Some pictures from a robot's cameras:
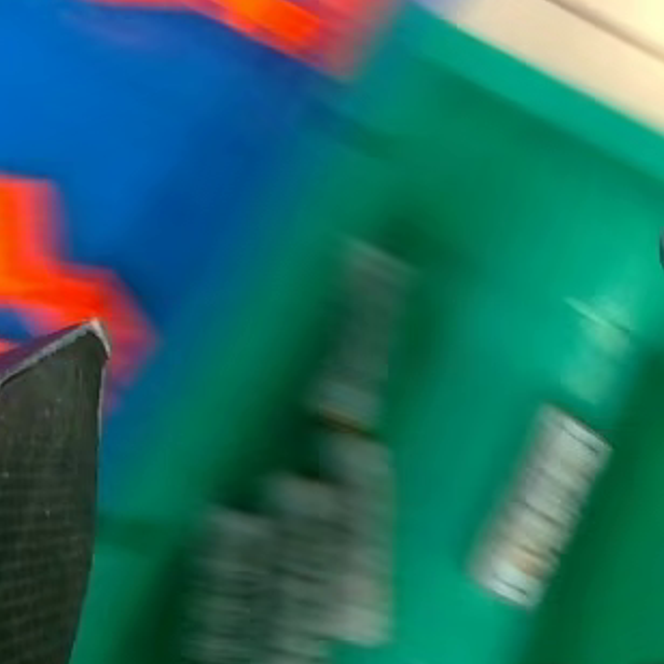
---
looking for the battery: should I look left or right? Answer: Right.
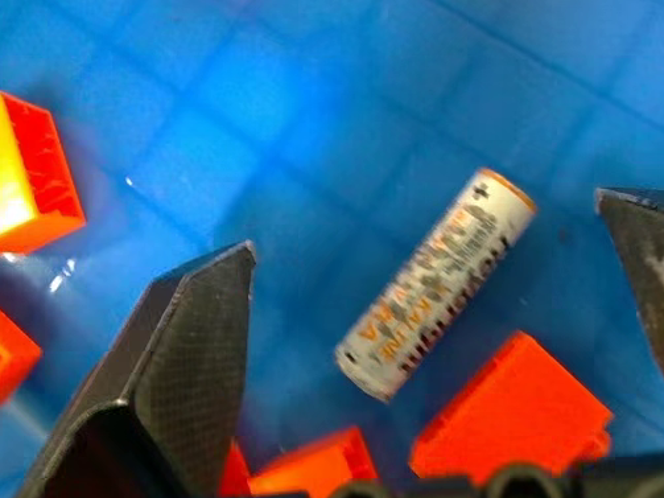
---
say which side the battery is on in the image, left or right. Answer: Right.
